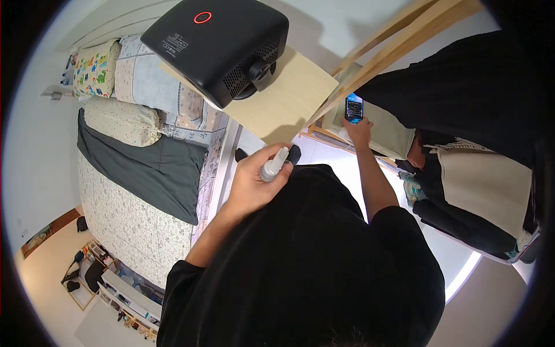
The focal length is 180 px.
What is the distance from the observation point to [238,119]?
0.339m

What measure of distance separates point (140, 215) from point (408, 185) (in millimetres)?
1718

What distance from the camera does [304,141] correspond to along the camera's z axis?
1.329 meters

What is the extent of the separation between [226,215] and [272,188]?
0.098 metres

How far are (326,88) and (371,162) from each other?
25.6 centimetres

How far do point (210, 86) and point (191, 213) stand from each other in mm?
869

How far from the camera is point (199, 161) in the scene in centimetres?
80.3

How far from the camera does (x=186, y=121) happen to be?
2.531 ft

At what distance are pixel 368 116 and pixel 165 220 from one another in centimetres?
126.6

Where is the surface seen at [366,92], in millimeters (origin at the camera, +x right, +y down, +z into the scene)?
(225, -221, 355)

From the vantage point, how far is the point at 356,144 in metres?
0.507

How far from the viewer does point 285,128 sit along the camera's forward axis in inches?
13.56

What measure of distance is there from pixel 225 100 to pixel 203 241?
0.897 feet

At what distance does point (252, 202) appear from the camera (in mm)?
296

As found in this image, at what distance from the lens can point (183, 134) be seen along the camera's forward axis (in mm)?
795

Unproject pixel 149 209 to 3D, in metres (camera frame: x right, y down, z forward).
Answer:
(-0.805, 0.180, 0.924)

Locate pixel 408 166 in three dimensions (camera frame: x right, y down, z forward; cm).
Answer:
(68.1, -7.7, 71.8)

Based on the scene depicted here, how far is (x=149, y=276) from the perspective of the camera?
111.1 cm
